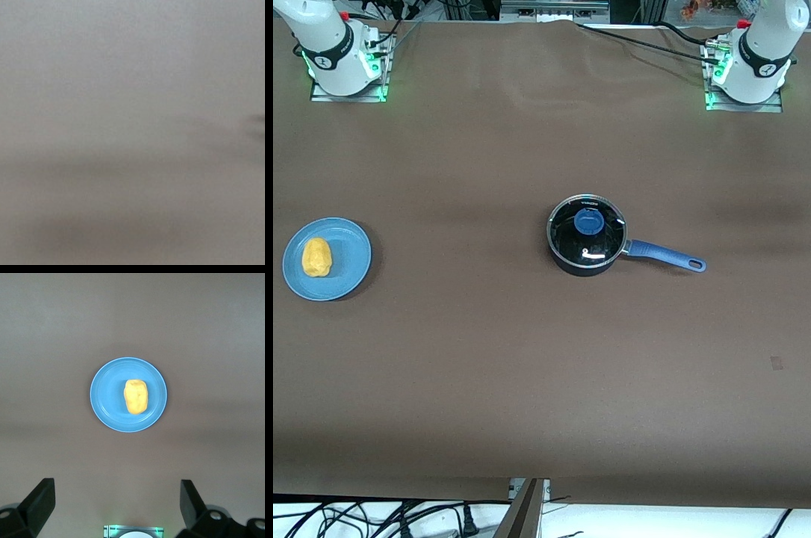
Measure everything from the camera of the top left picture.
- Depth reading at the spot at (123, 124)?
A: 102.3cm
B: 56.4cm
C: 185.6cm
- B
- How far into the scene is the spot at (2, 120), counting from the camera?
A: 35.8cm
B: 55.7cm
- B
- What's the 3D distance the spot at (262, 230) to the spot at (256, 237)?
- 1.2cm
- Give me the depth of the spot at (262, 230).
A: 27.6cm
B: 59.4cm
C: 275.6cm
D: 127.9cm
- B
- What is the distance between the camera and the spot at (75, 57)?
A: 54.8cm
B: 26.8cm
C: 13.1cm
- A
